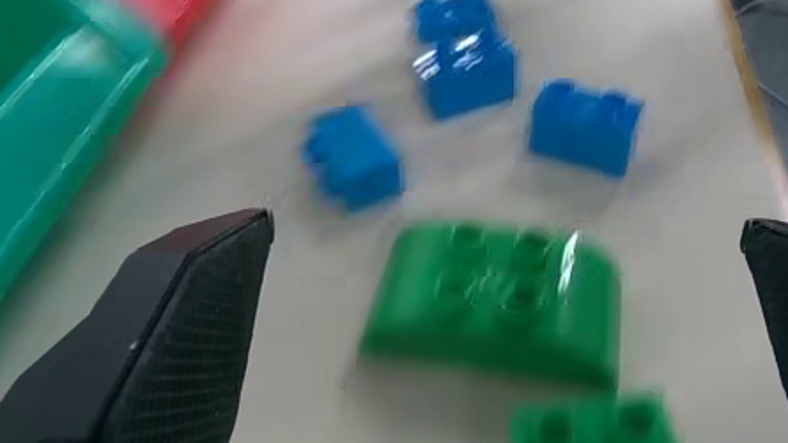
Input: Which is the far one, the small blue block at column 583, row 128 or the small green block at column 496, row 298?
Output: small blue block
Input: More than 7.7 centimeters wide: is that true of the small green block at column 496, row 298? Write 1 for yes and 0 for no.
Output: 0
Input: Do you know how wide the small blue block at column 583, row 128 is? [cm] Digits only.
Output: 3.3
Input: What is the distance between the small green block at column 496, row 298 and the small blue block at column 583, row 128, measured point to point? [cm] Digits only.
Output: 7.4
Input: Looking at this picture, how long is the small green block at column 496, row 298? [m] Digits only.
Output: 0.061
